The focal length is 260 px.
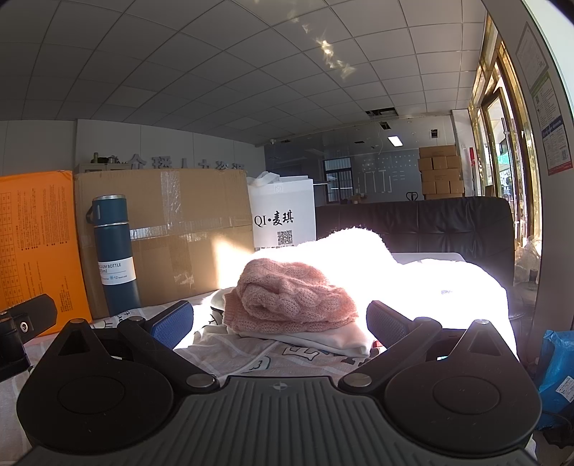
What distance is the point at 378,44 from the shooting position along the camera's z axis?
2070 mm

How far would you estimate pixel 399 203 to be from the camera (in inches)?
59.12

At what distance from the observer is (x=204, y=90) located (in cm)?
300.2

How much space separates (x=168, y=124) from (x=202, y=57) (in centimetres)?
203.9

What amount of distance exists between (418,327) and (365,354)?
0.176 m

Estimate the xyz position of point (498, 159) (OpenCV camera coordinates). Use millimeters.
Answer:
(3123, -1117, 2701)

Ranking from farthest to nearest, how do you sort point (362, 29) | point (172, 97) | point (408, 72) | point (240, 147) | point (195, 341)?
point (240, 147)
point (172, 97)
point (408, 72)
point (362, 29)
point (195, 341)

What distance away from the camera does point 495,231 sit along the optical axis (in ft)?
3.519

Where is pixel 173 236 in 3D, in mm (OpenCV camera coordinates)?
(-207, -5, 504)

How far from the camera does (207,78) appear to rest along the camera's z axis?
268.8 cm

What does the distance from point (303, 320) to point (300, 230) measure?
518 mm

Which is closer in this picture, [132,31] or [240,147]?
[132,31]

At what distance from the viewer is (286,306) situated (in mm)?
252

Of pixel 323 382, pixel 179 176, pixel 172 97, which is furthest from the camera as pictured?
pixel 172 97

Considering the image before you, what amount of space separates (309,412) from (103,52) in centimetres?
286.7

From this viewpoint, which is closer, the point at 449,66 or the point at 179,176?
the point at 179,176

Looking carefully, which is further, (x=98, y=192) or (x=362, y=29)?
(x=362, y=29)

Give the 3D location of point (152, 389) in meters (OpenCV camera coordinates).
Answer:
(-0.029, 0.035, 0.050)

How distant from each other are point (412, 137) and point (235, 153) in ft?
12.136

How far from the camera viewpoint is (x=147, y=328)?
86 millimetres

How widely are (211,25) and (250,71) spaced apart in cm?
98.9

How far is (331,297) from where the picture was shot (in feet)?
0.837

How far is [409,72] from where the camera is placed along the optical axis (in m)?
2.609
